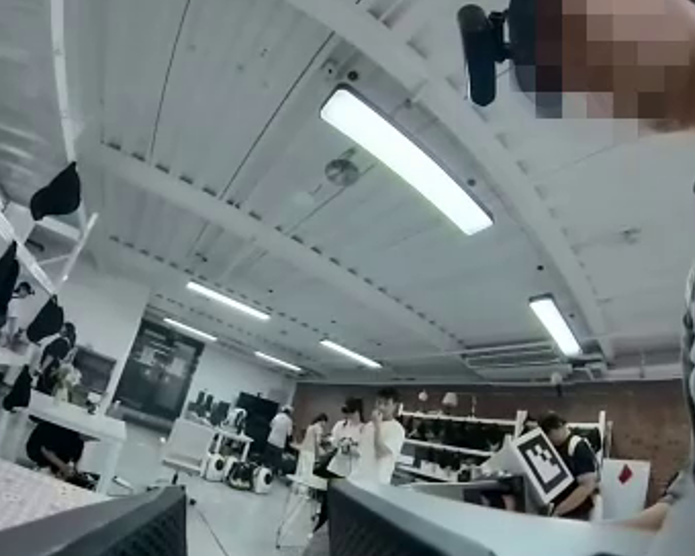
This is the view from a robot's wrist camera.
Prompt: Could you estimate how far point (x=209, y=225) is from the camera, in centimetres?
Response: About 297.5 cm from the camera.

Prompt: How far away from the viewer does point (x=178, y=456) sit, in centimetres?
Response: It's 235.7 cm away.

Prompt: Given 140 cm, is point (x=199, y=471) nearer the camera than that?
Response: no

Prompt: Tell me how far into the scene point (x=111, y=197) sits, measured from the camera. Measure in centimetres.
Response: 269.2 cm, roughly.

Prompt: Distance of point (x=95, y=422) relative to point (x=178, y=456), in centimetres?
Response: Approximately 126.5 cm.

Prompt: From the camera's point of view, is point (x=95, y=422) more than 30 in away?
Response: yes

